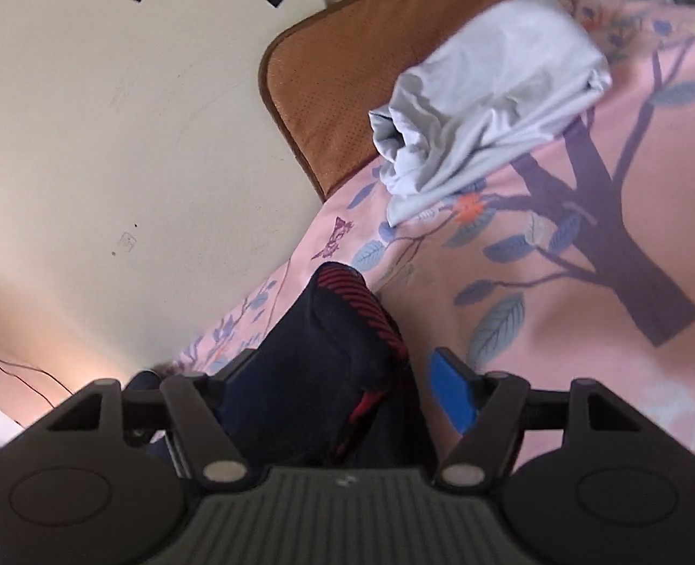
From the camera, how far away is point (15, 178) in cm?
46.7

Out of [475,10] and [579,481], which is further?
[475,10]

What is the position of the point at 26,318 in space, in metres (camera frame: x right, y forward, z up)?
(-0.678, 0.636, -0.089)

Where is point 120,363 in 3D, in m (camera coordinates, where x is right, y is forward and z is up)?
(-0.436, 0.665, -0.161)

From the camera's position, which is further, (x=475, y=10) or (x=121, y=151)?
(x=121, y=151)

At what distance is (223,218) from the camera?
0.539m

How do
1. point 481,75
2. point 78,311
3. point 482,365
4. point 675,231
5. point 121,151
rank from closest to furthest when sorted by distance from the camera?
point 675,231 < point 482,365 < point 481,75 < point 121,151 < point 78,311

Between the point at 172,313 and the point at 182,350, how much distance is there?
72 millimetres

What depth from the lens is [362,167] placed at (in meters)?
0.483

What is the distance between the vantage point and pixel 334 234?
440 mm

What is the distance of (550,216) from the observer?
19.1 centimetres

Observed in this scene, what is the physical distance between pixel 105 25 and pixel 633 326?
592mm

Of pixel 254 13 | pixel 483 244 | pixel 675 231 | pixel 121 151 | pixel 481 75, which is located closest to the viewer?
pixel 675 231

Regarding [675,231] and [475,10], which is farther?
[475,10]

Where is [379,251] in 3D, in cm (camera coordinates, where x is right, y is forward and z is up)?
(2.6, 32.5, 2.5)

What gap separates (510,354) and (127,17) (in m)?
0.538

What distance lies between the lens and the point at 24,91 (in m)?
0.390

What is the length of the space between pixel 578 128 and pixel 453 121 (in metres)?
0.115

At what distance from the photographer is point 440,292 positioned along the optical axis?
23.5 centimetres

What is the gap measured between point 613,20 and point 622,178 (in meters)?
0.196

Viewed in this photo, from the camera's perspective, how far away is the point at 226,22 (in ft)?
1.247

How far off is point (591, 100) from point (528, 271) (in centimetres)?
11.6

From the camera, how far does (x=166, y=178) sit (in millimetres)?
498
